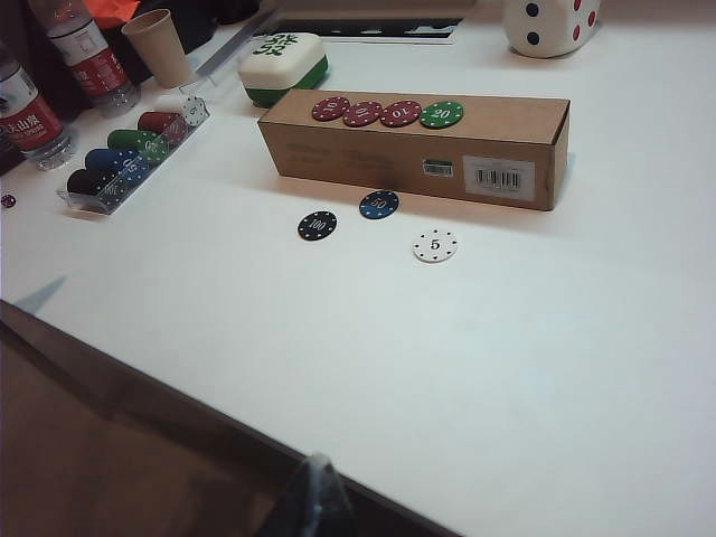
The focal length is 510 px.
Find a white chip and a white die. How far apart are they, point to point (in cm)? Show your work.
White chip: pixel (436, 245), depth: about 43.5 cm
White die: pixel (543, 28), depth: about 57.0 cm
Gap in the image plane: about 28.3 cm
Depth gap = 57.0 - 43.5 = 13.5 cm
Straight-line distance = sqrt(gap in the image plane^2 + depth gap^2) = sqrt(28.3^2 + 13.5^2) = 31.4 cm
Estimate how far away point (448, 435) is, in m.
0.322
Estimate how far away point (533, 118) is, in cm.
41.4
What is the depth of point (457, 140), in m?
0.423
